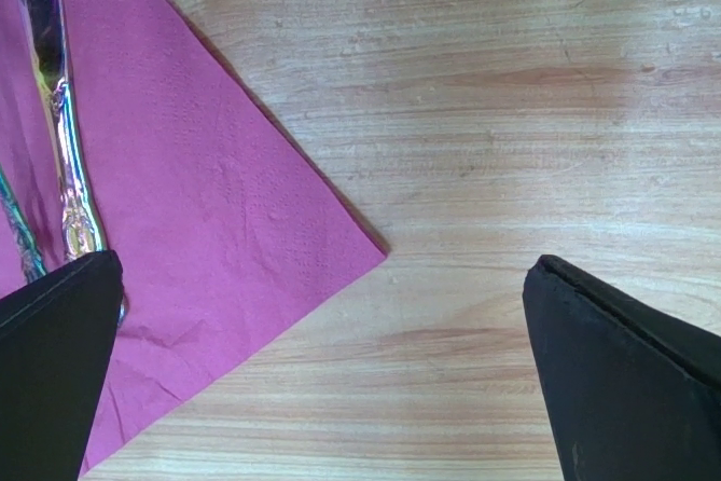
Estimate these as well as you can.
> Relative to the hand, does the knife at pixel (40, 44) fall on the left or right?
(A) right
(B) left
B
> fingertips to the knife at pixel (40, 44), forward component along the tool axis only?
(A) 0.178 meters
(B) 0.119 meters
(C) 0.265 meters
B
